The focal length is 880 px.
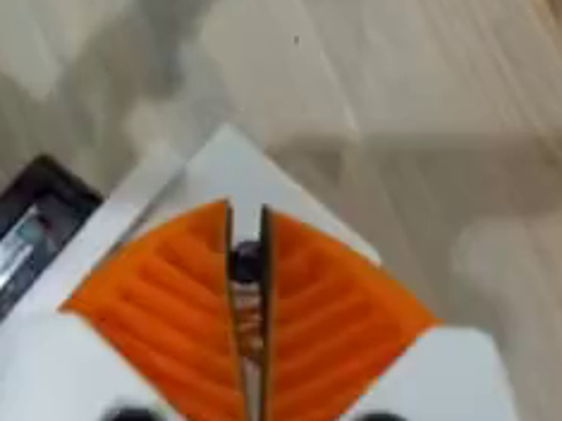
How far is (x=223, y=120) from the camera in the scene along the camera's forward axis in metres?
0.38

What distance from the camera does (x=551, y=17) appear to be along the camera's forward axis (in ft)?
1.21

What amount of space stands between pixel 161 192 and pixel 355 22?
0.648 feet

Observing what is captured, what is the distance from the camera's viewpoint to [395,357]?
13.0 centimetres

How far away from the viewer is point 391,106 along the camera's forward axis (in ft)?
1.23

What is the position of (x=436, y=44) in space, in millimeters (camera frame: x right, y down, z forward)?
(65, -70, 371)

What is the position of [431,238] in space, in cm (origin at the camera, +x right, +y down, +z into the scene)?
(6.4, 1.2, 37.8)

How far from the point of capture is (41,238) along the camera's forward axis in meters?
0.20

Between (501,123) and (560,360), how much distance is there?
104mm

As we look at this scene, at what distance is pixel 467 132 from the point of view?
373 mm

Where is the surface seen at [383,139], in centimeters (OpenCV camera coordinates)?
(4.3, -3.0, 37.6)

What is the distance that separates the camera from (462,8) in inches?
14.55

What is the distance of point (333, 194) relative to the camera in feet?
1.24

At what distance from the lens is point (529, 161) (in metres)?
0.37
